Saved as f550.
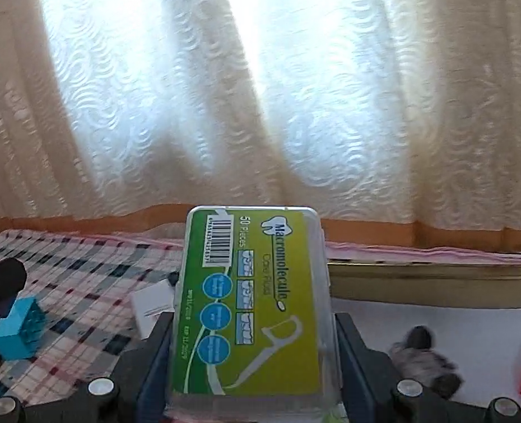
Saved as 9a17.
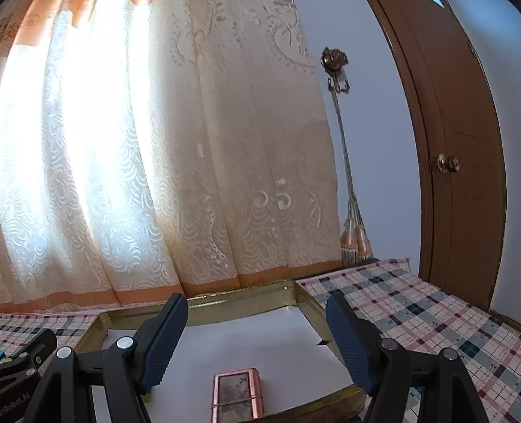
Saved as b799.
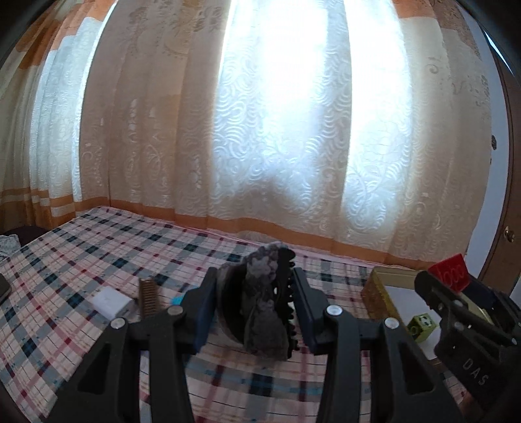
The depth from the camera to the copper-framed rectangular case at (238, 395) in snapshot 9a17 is 5.7 inches.
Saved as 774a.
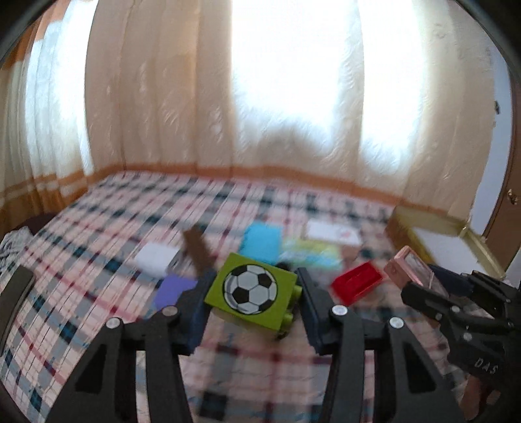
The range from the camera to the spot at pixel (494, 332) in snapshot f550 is 8.5 inches.
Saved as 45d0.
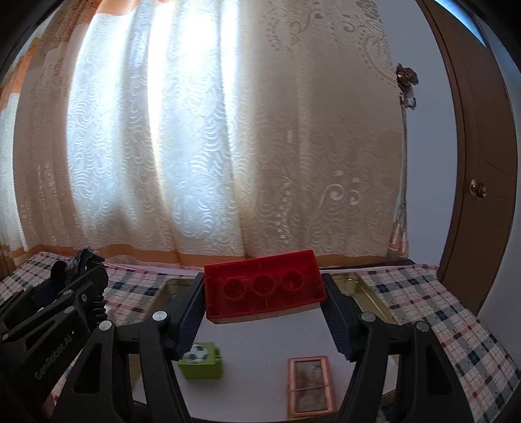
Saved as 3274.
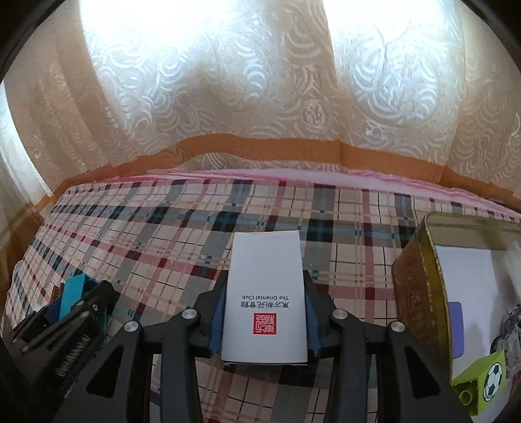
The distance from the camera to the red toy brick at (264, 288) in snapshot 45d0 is 4.0 inches.
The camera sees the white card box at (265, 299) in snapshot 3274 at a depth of 3.7 inches.
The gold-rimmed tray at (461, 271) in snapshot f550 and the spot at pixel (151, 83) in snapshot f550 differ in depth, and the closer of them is the gold-rimmed tray at (461, 271) in snapshot f550.
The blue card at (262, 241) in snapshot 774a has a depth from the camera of 8.7 inches.
